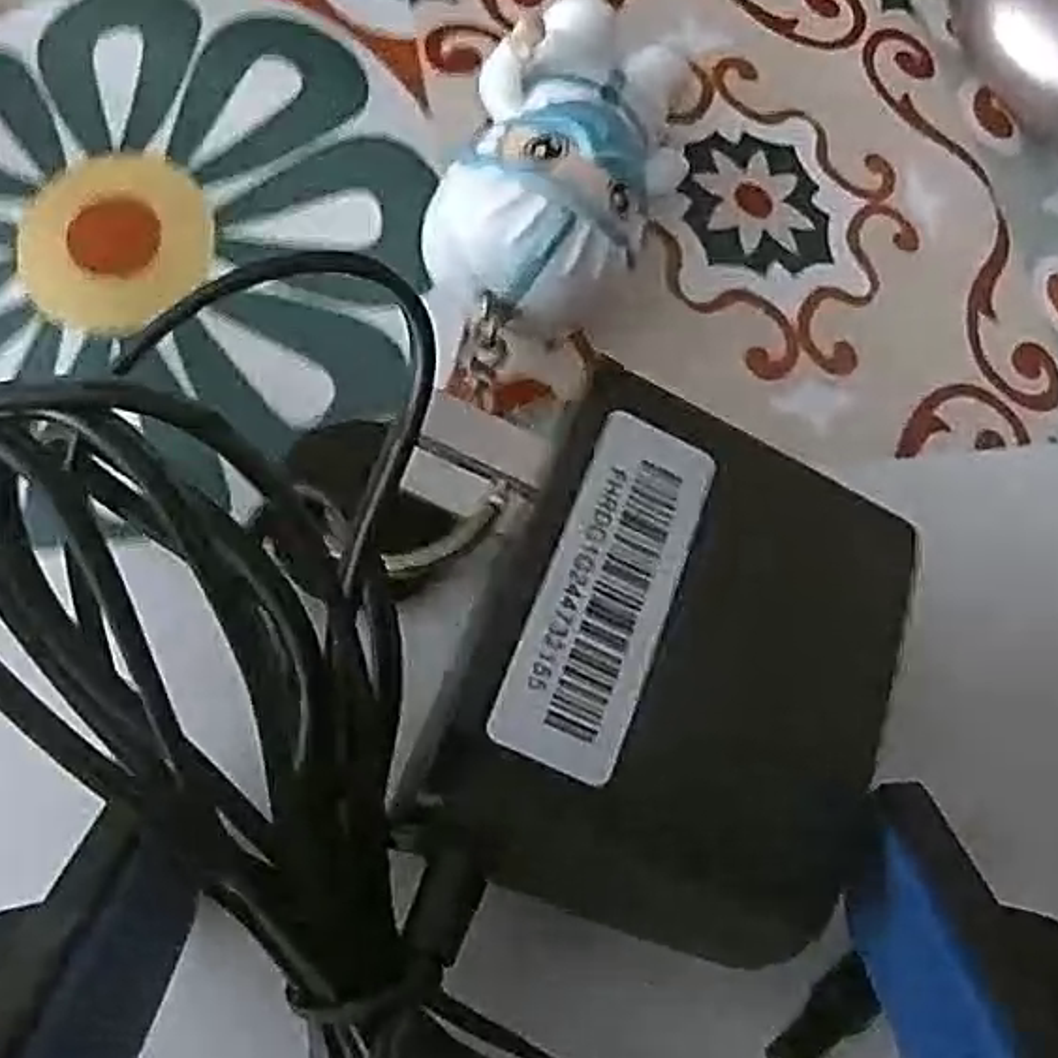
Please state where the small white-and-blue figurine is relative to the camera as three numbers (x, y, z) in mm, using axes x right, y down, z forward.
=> (2, -33, 128)
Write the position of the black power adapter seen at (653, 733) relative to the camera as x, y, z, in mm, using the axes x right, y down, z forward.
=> (12, 21, 102)
